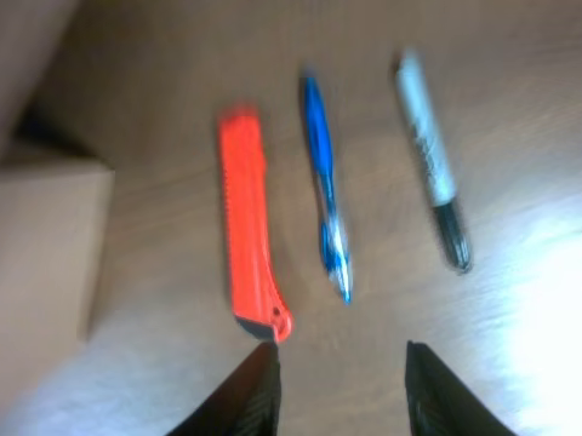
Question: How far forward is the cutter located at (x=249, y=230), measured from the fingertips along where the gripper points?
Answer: 15.0 cm more.

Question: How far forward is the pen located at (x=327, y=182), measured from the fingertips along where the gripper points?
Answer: 16.1 cm more.

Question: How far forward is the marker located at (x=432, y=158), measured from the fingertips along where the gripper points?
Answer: 16.1 cm more.

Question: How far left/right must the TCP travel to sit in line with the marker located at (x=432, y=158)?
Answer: 5.2 cm right.

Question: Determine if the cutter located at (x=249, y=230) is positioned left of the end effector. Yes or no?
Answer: Yes.

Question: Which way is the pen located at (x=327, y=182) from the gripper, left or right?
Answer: Looks like left.

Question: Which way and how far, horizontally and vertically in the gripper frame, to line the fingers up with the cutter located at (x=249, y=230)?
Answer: Move 6.1 cm left and 4.0 cm down.

